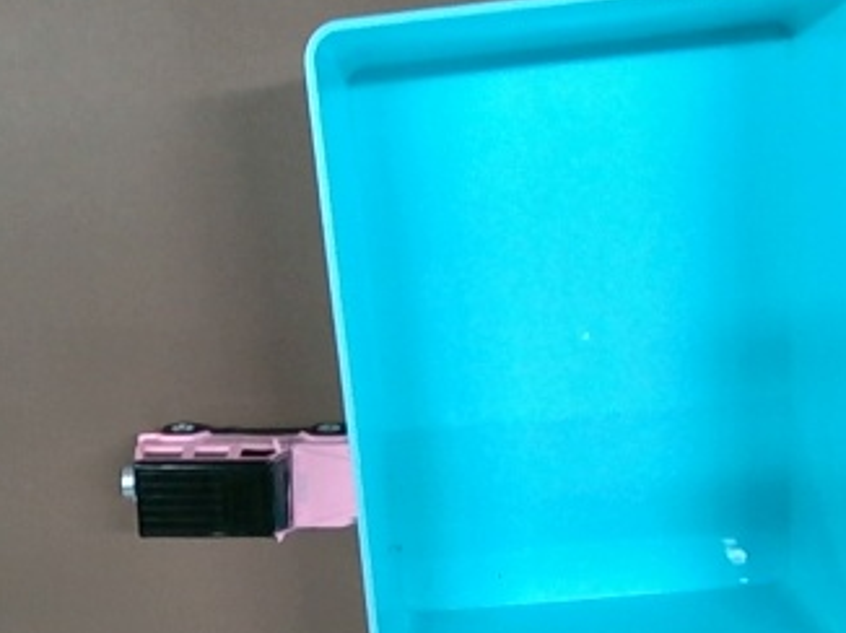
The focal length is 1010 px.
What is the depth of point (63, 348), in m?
0.549
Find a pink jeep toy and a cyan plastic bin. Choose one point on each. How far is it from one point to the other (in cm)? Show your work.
Pink jeep toy: pixel (201, 481), depth ≈ 51.6 cm
Cyan plastic bin: pixel (611, 208), depth ≈ 51.9 cm
Offset in the image plane ≈ 25.4 cm
Depth offset = 51.9 - 51.6 = 0.3 cm
Straight-line distance = sqrt(offset in the image plane^2 + depth offset^2) = sqrt(25.4^2 + 0.3^2) = 25.4 cm
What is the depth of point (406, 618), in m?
0.568
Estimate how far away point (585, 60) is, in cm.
50.0
